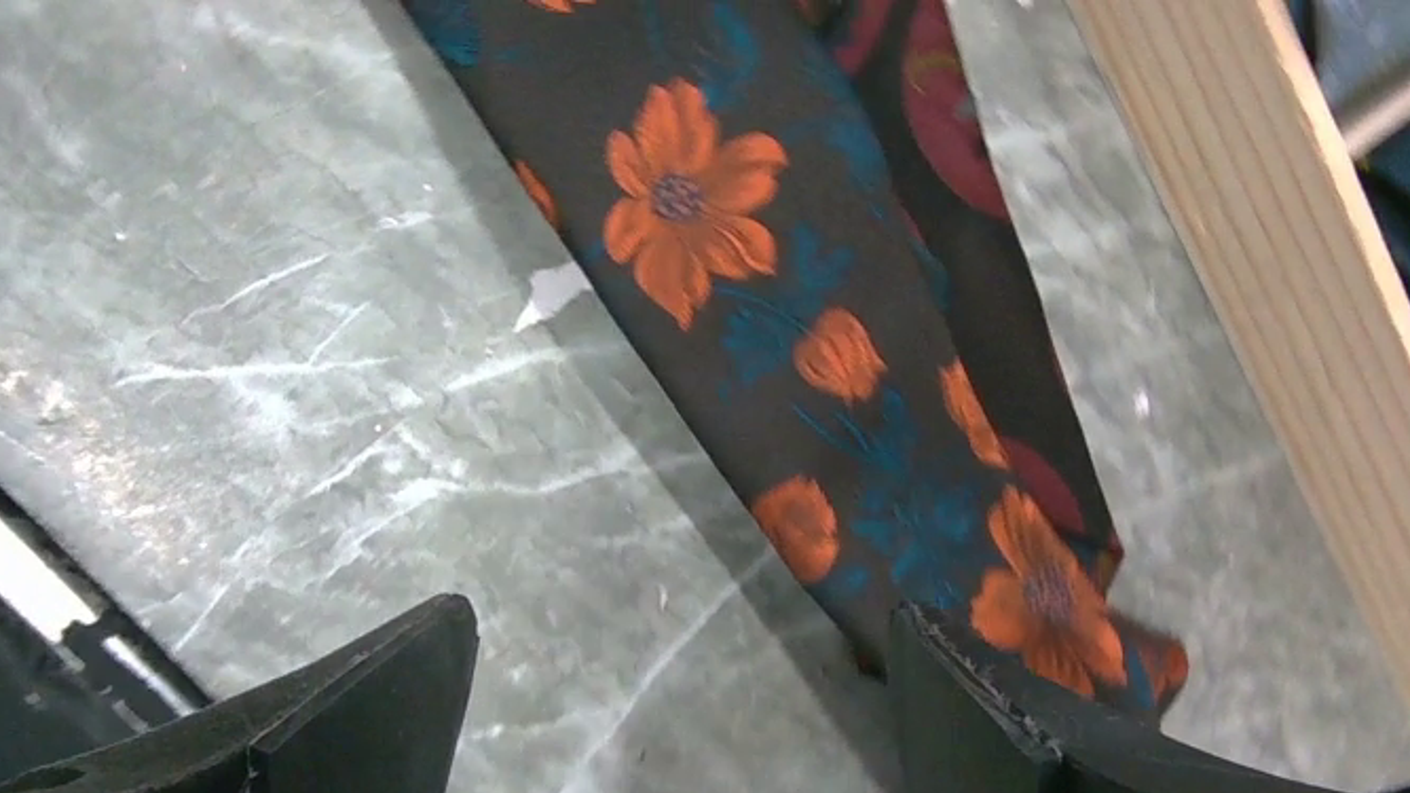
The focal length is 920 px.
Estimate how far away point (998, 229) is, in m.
0.229
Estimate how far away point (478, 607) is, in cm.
20.9
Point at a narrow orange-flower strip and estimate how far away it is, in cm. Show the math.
Location: (694, 178)
Opposite edges: (617, 131), (770, 271)
Apparent size = √((770 - 617)² + (271 - 131)²) = 207 px
Real size ≈ 4.1 cm
Depth = focal length × real size / apparent size = 920 × 4.1 / 207 = 18.2 cm
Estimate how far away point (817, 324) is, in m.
0.197
